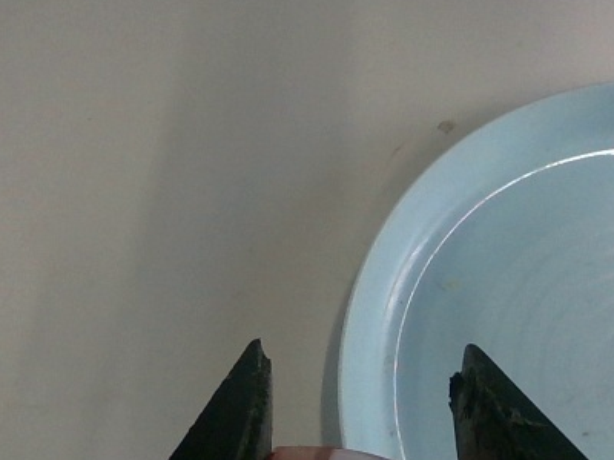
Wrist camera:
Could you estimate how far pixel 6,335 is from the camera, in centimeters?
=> 21.8 cm.
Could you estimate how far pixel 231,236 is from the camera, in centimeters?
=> 22.0 cm.
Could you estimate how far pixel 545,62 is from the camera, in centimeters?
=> 22.9 cm.
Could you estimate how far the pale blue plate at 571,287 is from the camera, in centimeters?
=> 18.7 cm.
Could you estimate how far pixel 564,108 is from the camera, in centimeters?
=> 19.9 cm.
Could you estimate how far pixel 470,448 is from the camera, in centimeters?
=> 9.0 cm.
